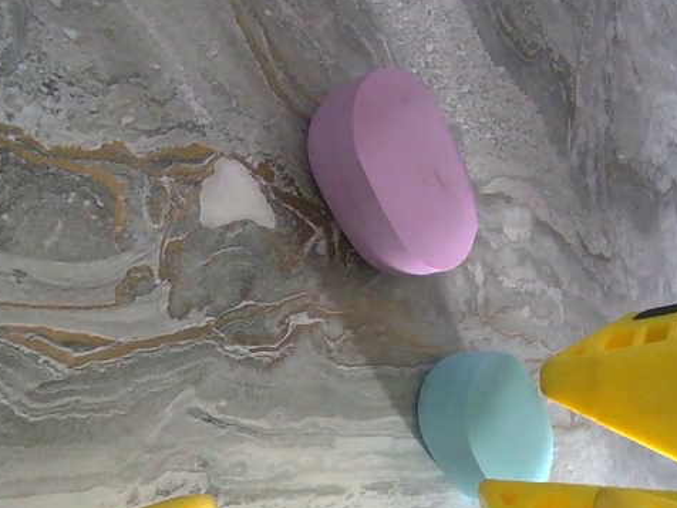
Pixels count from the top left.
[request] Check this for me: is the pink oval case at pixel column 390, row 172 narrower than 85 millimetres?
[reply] Yep
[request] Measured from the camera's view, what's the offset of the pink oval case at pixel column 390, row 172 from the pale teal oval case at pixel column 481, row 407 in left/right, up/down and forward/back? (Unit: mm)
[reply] Left: 28 millimetres; up: 67 millimetres; back: 30 millimetres
